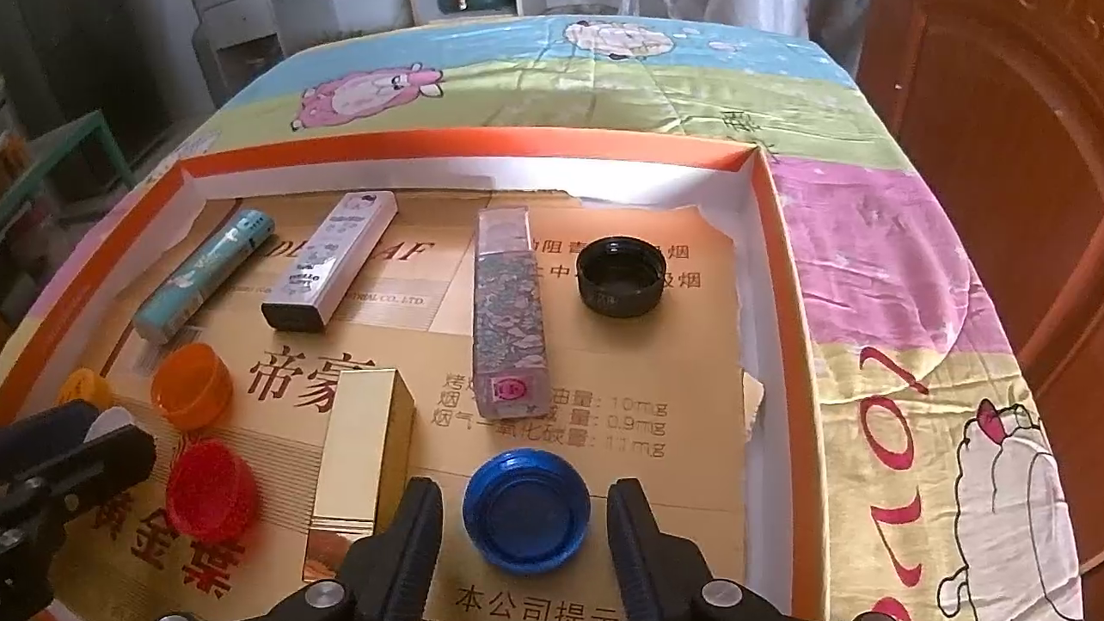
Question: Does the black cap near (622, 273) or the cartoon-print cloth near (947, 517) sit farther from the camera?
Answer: black cap

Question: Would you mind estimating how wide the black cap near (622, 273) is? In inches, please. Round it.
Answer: 1

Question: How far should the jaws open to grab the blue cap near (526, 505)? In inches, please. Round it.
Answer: 1

